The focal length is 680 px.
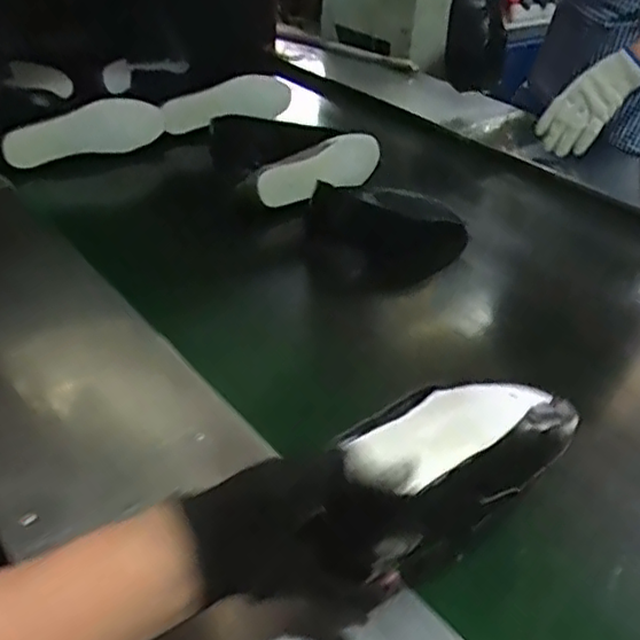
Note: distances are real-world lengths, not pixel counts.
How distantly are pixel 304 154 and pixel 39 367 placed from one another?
701 mm

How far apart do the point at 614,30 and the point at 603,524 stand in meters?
1.019

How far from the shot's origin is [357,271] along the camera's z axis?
99.1cm

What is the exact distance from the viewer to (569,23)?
131.1cm

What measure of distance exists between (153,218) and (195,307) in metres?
0.210

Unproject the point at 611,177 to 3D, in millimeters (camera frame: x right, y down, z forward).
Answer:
(567, -278, 1329)

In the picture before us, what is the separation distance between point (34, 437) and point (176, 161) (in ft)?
2.127

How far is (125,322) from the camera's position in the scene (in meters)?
1.455

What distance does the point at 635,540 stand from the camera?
0.598 m

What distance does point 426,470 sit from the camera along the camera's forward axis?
1.400ft

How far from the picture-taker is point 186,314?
142.8 cm

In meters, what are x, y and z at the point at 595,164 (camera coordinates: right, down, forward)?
(0.528, -0.297, 1.309)

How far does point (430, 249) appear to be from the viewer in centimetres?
104.0

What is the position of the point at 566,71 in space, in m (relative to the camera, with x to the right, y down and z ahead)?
(0.488, -0.493, 1.356)

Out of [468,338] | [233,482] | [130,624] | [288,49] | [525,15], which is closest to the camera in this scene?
[130,624]

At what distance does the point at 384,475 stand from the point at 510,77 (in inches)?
68.54

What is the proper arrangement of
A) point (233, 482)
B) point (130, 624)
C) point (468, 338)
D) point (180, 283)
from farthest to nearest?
point (468, 338), point (180, 283), point (233, 482), point (130, 624)

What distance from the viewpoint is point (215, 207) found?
1.240m

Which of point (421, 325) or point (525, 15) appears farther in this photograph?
point (421, 325)

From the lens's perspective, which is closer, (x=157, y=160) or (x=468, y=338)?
(x=157, y=160)

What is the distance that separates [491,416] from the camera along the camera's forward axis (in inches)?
20.31

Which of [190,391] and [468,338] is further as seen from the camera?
[468,338]

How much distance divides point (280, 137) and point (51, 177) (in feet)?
1.230
